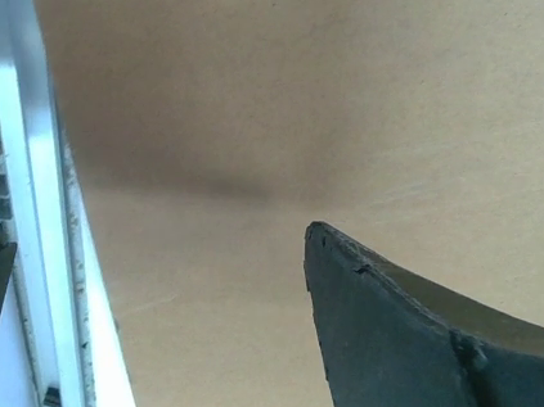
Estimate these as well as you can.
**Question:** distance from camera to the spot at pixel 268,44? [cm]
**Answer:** The range from the camera to the spot at pixel 268,44 is 13.7 centimetres.

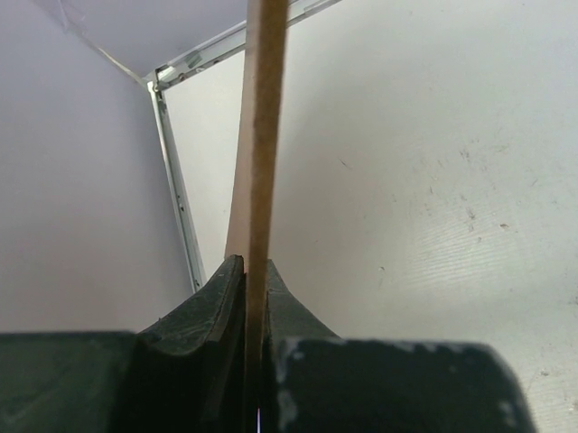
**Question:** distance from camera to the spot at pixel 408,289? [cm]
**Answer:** The range from the camera to the spot at pixel 408,289 is 38.3 centimetres.

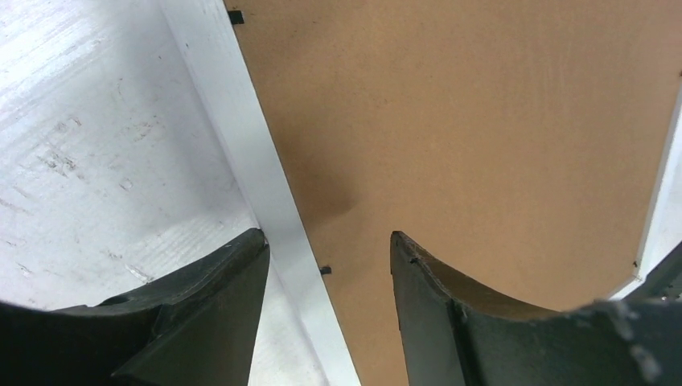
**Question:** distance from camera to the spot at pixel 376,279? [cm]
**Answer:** The range from the camera to the spot at pixel 376,279 is 20.0 centimetres.

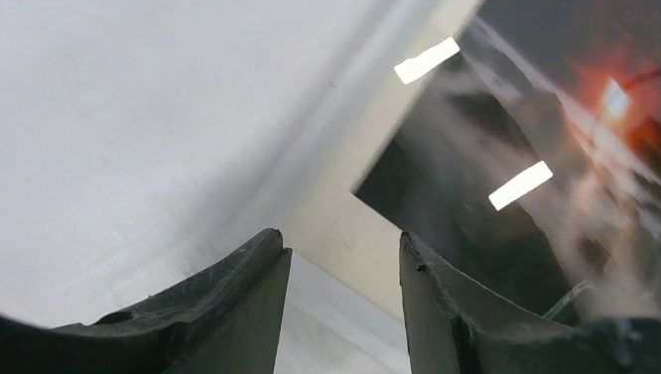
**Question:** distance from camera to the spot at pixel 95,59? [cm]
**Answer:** The range from the camera to the spot at pixel 95,59 is 23.1 centimetres.

